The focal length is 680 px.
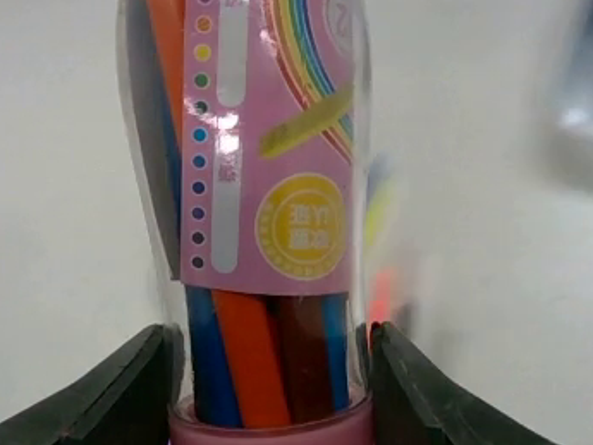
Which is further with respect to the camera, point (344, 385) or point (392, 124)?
point (392, 124)

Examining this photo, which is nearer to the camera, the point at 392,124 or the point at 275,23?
the point at 275,23

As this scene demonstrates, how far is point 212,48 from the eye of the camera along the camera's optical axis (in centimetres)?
11.8

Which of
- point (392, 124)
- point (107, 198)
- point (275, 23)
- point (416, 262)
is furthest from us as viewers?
point (107, 198)

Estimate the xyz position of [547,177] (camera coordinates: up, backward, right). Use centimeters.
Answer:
(2.0, -30.7, 11.3)

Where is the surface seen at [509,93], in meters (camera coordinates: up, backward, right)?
(0.061, -0.325, 0.101)

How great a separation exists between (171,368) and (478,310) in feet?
0.671

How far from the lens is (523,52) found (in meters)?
0.327

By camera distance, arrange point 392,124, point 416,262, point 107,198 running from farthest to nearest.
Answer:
point 107,198 → point 392,124 → point 416,262

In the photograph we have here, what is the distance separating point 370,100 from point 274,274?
24.8 centimetres

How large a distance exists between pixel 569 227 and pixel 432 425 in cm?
23.6

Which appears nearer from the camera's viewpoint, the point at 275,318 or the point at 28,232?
the point at 275,318

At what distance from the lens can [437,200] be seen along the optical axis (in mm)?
327

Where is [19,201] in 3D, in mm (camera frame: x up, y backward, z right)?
(14, -453, -184)

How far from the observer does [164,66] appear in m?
0.122

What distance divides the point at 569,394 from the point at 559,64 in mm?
151

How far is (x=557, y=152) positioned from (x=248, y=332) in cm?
23.0

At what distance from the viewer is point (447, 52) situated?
1.130ft

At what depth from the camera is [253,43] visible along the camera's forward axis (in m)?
0.118

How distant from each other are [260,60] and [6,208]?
15.31 inches

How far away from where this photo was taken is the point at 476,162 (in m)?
0.324

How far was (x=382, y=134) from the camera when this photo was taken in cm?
34.8

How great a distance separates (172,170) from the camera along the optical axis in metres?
0.123
